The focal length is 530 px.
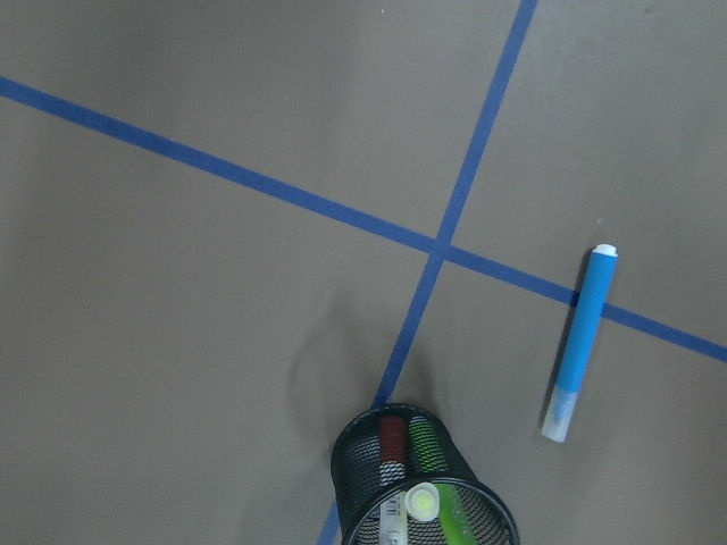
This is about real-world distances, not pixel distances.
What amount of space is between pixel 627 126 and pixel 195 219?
27.6 cm

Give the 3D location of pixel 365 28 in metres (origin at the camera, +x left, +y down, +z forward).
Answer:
(-0.001, -0.144, 0.309)

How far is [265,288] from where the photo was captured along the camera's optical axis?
12.70 inches

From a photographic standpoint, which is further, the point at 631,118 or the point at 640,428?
the point at 640,428

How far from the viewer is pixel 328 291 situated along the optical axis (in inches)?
12.91

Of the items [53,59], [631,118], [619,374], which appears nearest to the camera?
[53,59]

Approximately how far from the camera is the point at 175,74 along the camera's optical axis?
0.299m

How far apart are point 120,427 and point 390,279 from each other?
18.9cm

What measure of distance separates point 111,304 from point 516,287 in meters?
0.251

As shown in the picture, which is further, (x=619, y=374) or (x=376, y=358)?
(x=619, y=374)

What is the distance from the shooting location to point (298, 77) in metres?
0.308

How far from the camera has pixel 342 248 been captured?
325 mm

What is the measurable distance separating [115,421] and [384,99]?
25.5 centimetres

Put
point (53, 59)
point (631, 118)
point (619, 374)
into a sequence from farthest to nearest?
1. point (619, 374)
2. point (631, 118)
3. point (53, 59)

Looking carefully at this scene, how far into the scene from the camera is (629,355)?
1.184 feet

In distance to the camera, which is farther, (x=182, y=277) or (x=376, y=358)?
(x=376, y=358)

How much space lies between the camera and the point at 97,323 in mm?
313

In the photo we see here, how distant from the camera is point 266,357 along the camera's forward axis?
0.329 metres

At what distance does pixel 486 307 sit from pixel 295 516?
18.5 centimetres

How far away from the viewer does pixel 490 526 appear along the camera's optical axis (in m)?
0.284

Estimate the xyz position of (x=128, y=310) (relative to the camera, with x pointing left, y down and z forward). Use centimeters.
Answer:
(14.0, 2.1, 31.4)

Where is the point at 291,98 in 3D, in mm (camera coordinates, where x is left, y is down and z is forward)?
(42, -104, 309)

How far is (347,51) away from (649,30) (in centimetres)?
19.2
